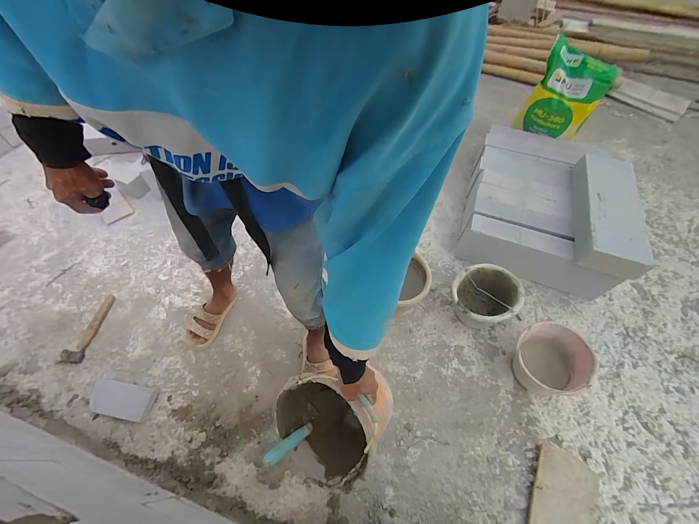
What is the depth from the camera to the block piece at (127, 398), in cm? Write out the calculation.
Opposite edges: (90, 393), (152, 406)
Actual size across the line of sight ≈ 20.4 cm
Size in pixels = √((152 − 90)² + (406 − 393)²) = 63 px
Focal length ≈ 300 px
Depth = focal length × actual size / size in pixels = 300 × 20.4 / 63 = 97.1 cm
